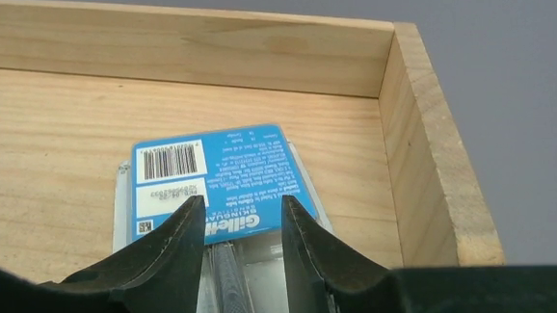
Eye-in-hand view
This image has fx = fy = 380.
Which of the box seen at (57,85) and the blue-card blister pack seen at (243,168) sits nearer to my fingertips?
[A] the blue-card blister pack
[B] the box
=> [A] the blue-card blister pack
